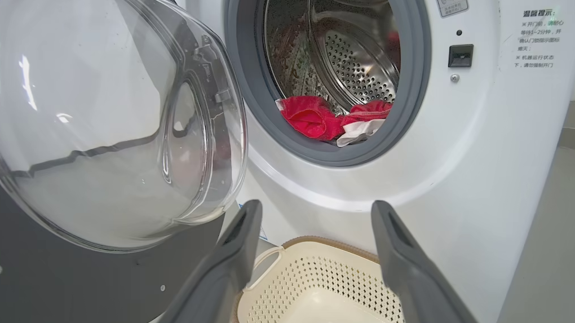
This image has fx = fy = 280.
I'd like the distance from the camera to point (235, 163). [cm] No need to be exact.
38 cm.
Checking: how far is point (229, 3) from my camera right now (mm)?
453 mm.
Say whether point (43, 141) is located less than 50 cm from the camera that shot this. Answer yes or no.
Yes.
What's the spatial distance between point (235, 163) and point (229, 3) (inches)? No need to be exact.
10 in.
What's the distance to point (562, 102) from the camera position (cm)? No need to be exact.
23 cm.
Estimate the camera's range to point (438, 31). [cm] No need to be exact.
29 cm.
